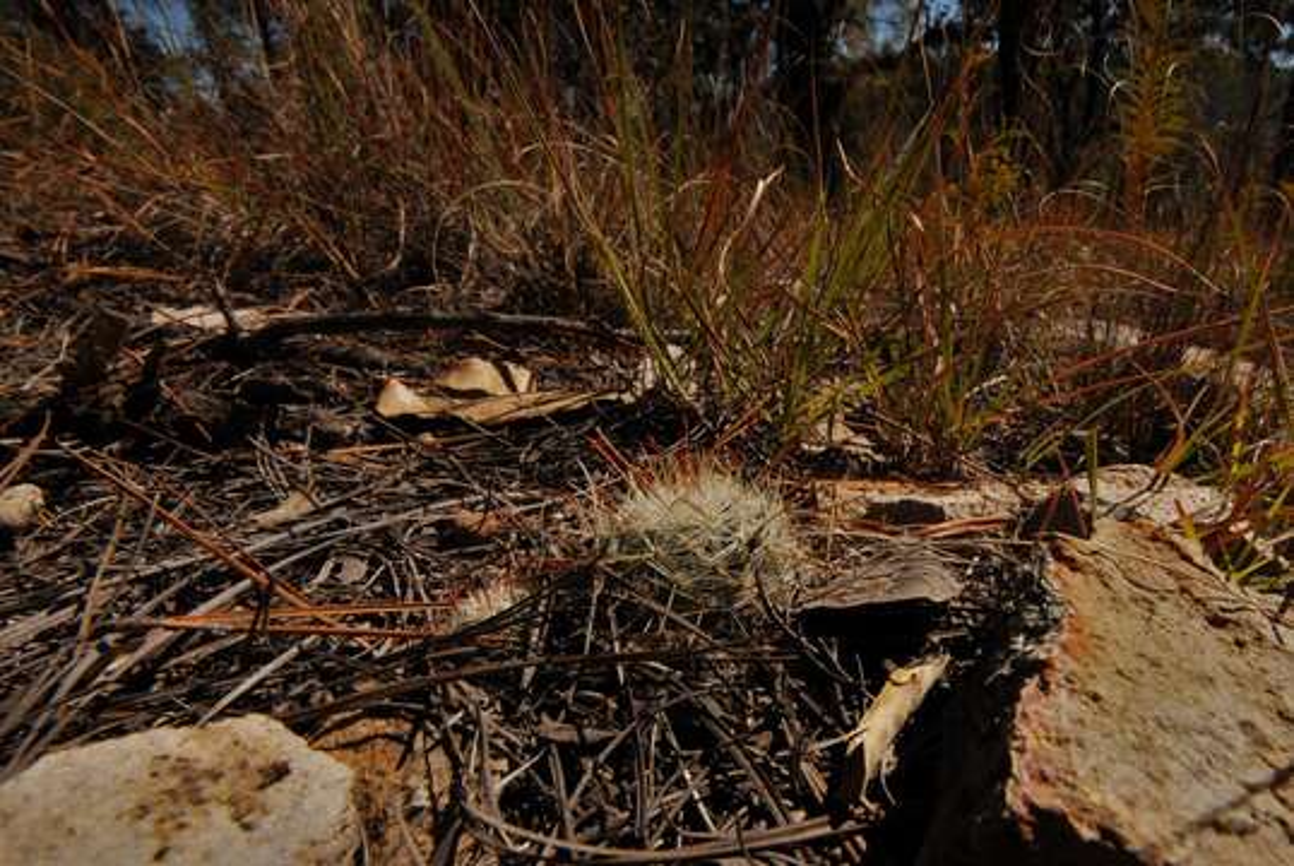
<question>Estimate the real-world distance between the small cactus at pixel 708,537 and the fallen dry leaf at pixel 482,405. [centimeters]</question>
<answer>about 13.9 cm</answer>
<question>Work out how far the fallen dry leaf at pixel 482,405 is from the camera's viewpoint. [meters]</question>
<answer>about 0.357 m</answer>
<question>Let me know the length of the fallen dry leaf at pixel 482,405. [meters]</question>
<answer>about 0.093 m</answer>
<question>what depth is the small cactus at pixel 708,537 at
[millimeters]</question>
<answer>about 251 mm</answer>
